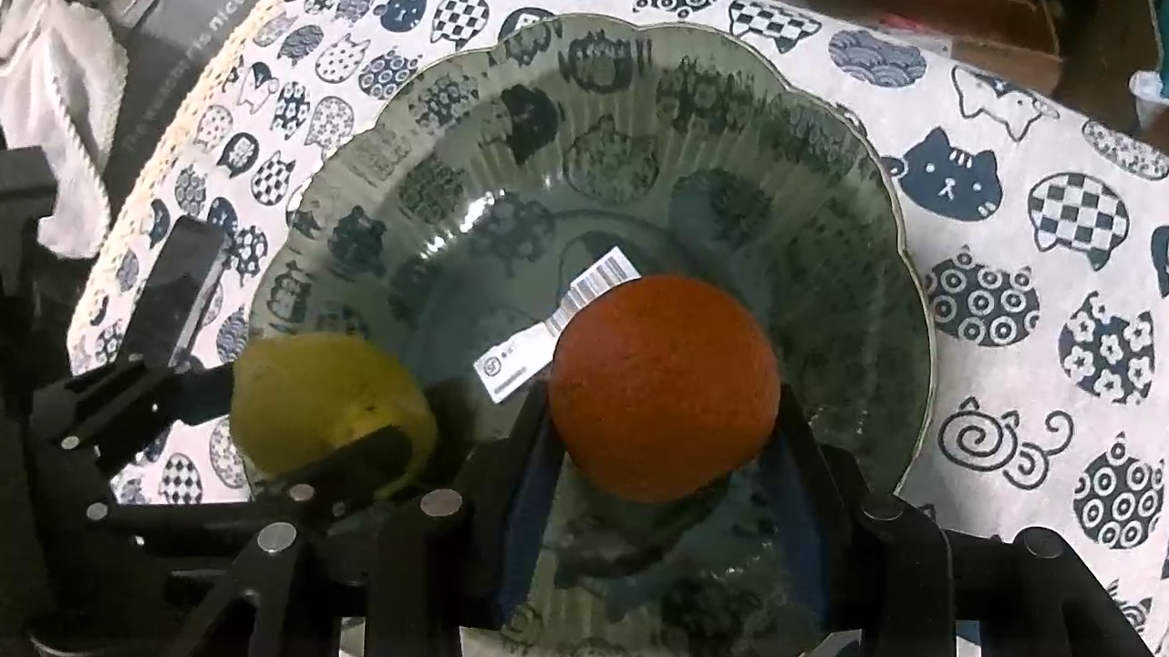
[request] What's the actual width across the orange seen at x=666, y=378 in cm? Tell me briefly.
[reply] I'd put it at 4.2 cm.
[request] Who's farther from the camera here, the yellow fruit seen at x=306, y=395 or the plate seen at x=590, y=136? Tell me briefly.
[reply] The farther one is the plate.
